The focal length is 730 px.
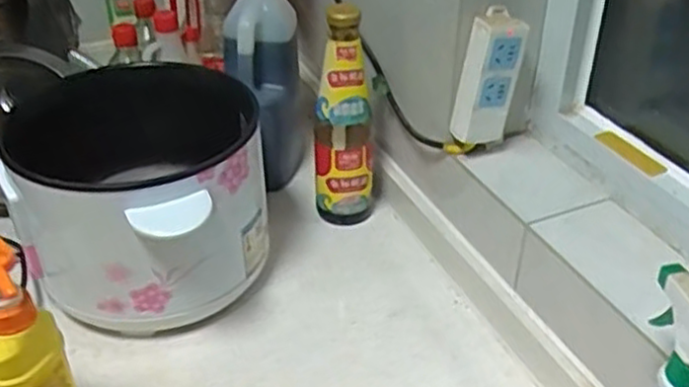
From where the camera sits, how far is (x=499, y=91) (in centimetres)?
74.6

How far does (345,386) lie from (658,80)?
0.516m

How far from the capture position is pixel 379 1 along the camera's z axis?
1.198 m

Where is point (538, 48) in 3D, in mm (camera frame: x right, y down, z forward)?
(208, -155, 778)

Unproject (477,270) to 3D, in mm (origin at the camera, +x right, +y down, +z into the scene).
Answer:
(144, 83, 786)

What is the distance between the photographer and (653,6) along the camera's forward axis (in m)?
0.797

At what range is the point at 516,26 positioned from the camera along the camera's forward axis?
0.717 meters

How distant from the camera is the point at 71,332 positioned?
77.8 centimetres

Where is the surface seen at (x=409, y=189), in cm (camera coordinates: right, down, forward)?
(8.2, -0.5, 91.7)

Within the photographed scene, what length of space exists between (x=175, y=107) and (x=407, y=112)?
0.985ft

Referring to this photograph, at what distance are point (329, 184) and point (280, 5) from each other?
0.256m

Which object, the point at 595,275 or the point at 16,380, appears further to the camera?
the point at 595,275

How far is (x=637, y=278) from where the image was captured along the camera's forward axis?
0.620 meters

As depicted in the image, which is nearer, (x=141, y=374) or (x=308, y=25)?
(x=141, y=374)

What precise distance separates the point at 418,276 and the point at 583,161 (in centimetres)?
22.6

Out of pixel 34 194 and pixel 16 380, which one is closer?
pixel 16 380

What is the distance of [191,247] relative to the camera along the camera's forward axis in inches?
27.84

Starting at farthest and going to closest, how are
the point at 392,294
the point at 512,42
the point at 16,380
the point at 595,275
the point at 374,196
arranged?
1. the point at 374,196
2. the point at 392,294
3. the point at 512,42
4. the point at 595,275
5. the point at 16,380

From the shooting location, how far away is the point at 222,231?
2.350ft

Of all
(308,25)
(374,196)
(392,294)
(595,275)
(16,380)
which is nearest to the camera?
(16,380)

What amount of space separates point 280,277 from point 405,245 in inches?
6.24

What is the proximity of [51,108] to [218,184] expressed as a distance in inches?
14.13

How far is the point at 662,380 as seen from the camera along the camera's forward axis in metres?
0.474
